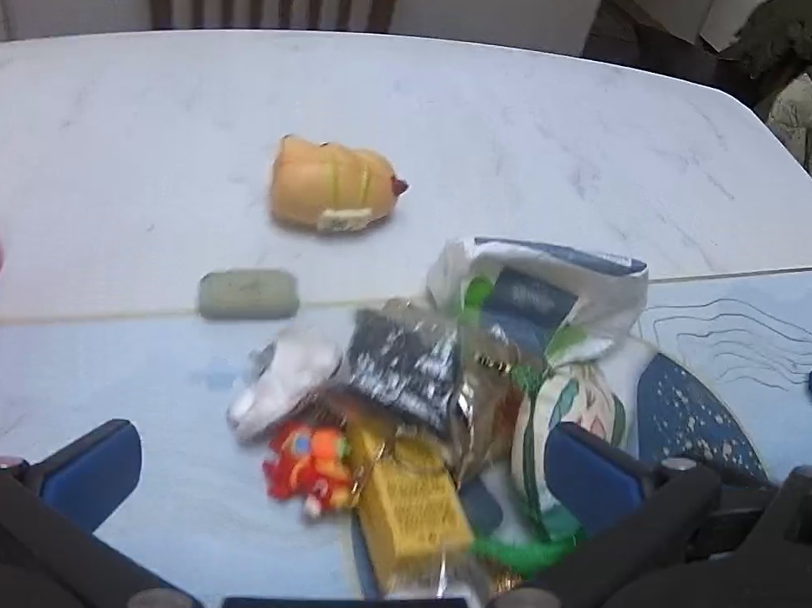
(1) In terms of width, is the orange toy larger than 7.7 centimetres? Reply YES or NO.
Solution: NO
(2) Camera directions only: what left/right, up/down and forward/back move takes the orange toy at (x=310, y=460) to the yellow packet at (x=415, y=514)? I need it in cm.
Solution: Right: 3.9 centimetres, down: 1.4 centimetres, back: 2.6 centimetres
